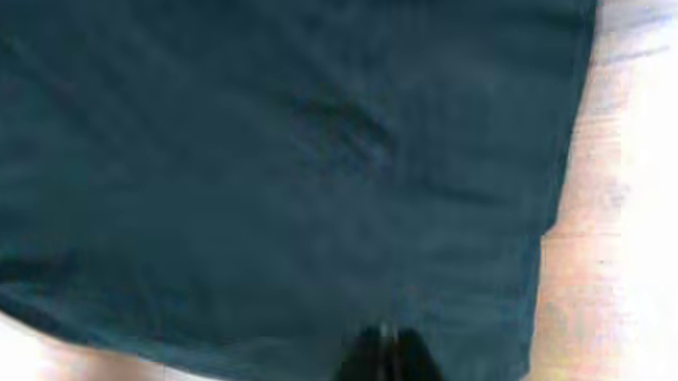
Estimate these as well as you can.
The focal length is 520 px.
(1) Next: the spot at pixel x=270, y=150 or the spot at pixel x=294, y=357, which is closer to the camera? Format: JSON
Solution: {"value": "spot at pixel x=270, y=150"}
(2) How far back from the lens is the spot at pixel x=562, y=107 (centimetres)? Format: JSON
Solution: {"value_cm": 17.2}
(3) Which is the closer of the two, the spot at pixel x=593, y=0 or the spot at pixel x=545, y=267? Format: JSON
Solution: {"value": "spot at pixel x=593, y=0"}
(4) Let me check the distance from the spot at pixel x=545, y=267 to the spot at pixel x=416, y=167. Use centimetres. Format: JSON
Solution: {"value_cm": 7.7}
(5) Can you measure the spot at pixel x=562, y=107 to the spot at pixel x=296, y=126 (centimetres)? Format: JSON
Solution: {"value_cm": 10.5}
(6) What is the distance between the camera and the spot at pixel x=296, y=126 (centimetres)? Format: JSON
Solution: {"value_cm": 21.6}
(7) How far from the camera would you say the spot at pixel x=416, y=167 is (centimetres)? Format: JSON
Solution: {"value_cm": 21.1}
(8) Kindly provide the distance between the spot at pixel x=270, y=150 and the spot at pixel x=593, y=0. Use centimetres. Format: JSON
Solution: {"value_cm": 14.1}
